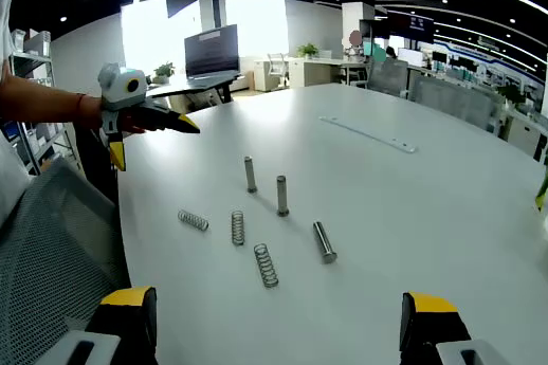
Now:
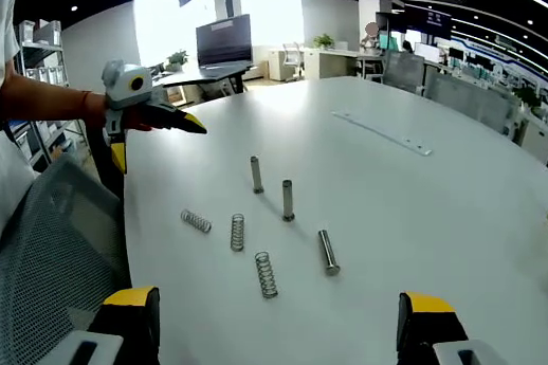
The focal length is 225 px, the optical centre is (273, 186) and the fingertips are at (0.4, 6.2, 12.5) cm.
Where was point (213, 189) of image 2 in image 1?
[208, 190]
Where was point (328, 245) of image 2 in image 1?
[324, 235]
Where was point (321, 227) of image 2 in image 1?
[315, 220]
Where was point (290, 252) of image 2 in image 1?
[287, 244]
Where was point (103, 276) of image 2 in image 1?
[100, 278]
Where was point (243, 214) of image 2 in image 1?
[242, 210]
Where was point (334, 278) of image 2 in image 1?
[332, 266]
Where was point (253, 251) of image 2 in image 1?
[252, 244]
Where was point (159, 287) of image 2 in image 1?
[156, 287]
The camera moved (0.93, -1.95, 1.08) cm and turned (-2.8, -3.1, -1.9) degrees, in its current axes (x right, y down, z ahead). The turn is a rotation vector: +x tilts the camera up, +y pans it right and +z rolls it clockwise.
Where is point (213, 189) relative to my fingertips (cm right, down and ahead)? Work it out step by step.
Same point in image 1: (208, 190)
Lens distortion: small
Corrected for the turn = (208, 190) rotated by (2.8, 3.1, 1.9) degrees = (221, 177)
Shift in y = 177 - 189 = -12 px
Pixels from centre = 177 - 186 = -9 px
Depth = (focal length * move down - pixels from centre * move ahead) / shift = (225 * (-1.95) - (-9) * 1.08) / (-12) = (-438.75 - (-9.72)) / (-12) = -429.03 / (-12) = 35.8 cm
Right of the camera ~ -9.8 cm
Down from the camera ~ 0.5 cm
Offset = (right, down, depth) - fingertips = (-9.8, 0.5, 35.8) - (0.4, 6.2, 12.5) = (-10.2, -5.7, 23.3) cm
Would closing now pinch that exact spot? no
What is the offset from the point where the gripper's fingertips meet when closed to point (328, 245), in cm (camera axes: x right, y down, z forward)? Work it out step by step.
Same point in image 1: (324, 235)
Lens distortion: too large to triangulate
Depth by eye ~ 24.4 cm
Right of the camera ~ 6.3 cm
Down from the camera ~ 6.7 cm
Offset = (right, down, depth) - fingertips = (6.3, 6.7, 24.4) - (0.4, 6.2, 12.5) = (5.9, 0.5, 11.9) cm
Would closing now pinch that exact spot? no
